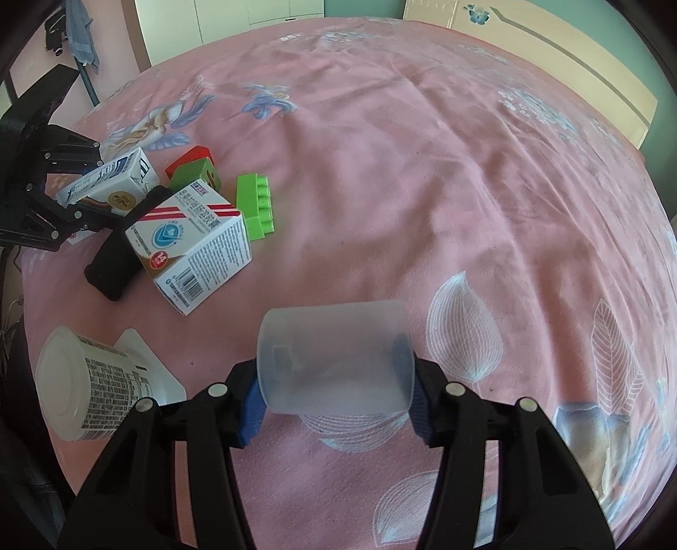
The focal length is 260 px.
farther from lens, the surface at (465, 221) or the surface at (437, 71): surface at (437, 71)
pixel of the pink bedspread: (381, 178)
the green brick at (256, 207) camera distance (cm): 14.6
